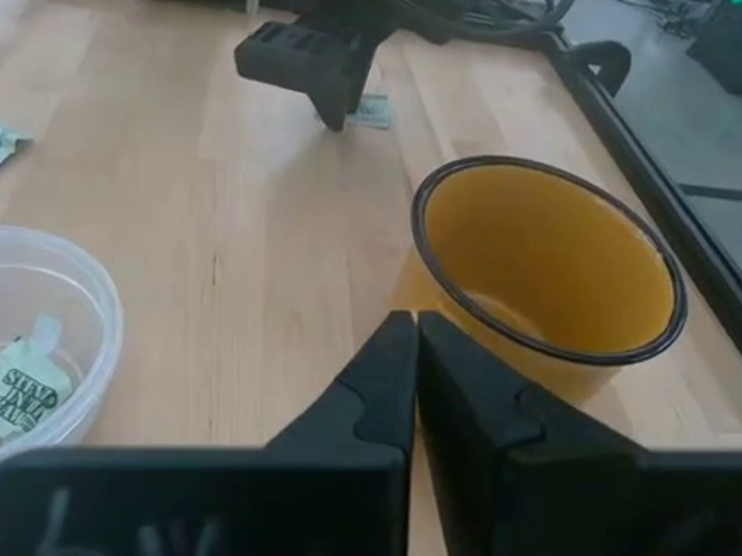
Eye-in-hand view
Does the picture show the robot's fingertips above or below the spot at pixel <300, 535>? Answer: above
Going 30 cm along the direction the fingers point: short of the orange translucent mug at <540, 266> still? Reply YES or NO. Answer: NO
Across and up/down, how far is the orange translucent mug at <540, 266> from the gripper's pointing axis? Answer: 7.9 cm right, 4.3 cm down
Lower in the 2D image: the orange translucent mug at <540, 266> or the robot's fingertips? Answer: the robot's fingertips
